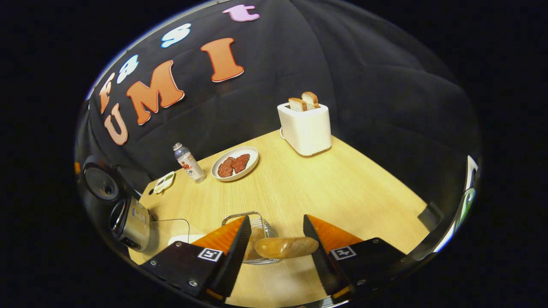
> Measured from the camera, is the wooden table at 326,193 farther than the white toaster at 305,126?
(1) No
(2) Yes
(1) No
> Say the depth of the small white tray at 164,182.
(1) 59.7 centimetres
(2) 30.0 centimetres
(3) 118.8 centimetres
(1) 59.7 centimetres
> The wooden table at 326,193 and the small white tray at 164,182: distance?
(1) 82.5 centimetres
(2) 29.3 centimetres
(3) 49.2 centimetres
(1) 82.5 centimetres
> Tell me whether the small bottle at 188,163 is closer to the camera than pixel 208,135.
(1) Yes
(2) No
(1) Yes
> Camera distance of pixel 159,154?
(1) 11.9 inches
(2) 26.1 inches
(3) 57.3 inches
(2) 26.1 inches
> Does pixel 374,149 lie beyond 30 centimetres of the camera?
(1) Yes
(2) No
(1) Yes
